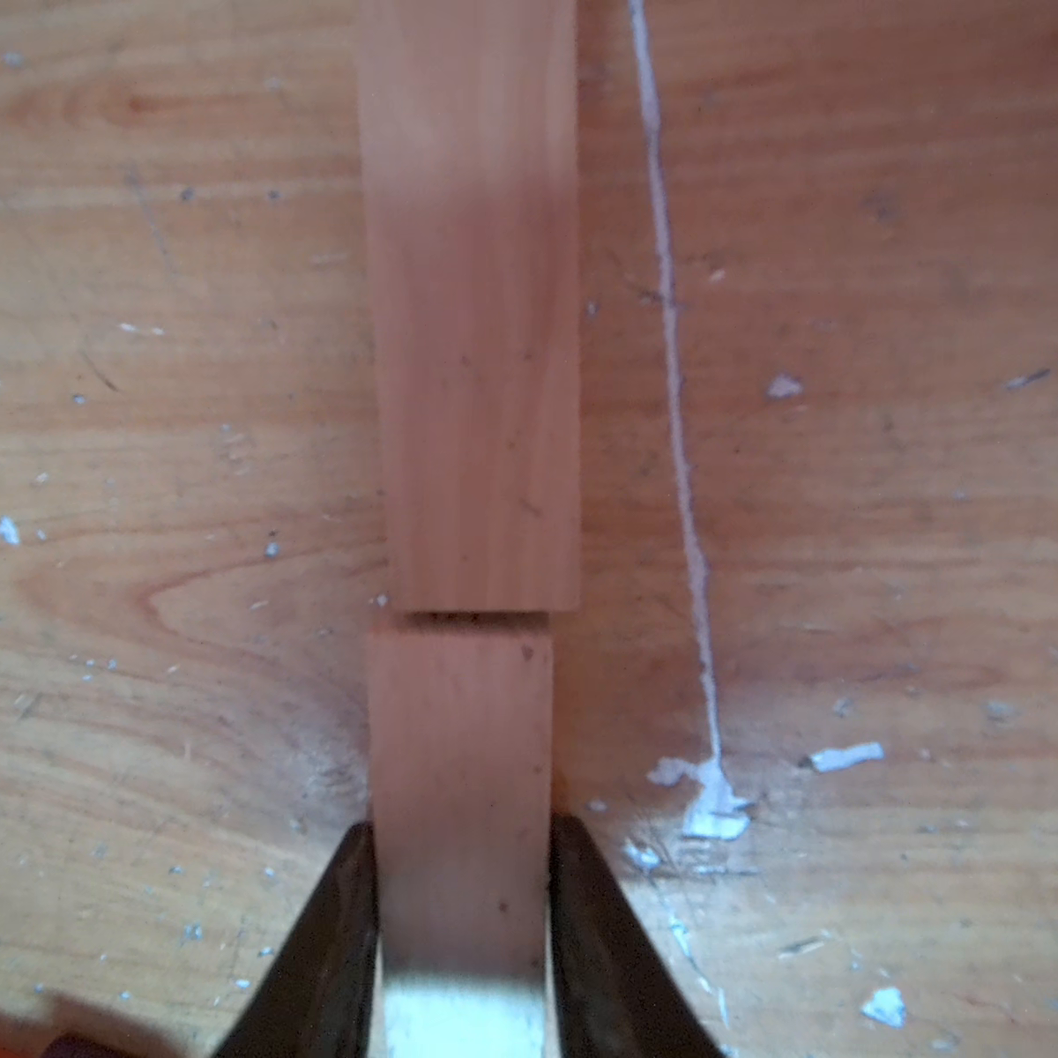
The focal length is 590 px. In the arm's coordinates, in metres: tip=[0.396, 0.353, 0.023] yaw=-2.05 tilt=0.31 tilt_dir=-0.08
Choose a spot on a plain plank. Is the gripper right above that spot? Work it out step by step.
Plain plank: at (458, 731)
Where the gripper would land: (471, 853)
Gap right in the picture ≈ -0.001 m
Gap up in the picture ≈ 0.025 m
Picture right, in the arm's axes = (cos(yaw), sin(yaw)) = (cos(-2.05), sin(-2.05)) = (-0.461, -0.887)
Picture up, in the arm's axes = (-sin(yaw), cos(yaw)) = (0.887, -0.461)
Move = gap right * picture right + gap up * picture up = -0.001 * (-0.461, -0.887) + 0.025 * (0.887, -0.461) = (0.023, -0.011) m
Goal = tip + move = (0.396, 0.353) + (0.023, -0.011) = (0.419, 0.342) m
Length of the move = sqrt(0.023^2 + (-0.011)^2) = 0.025 m
Lined up (within 0.02 m)? 0.025 >= 0.02, so no
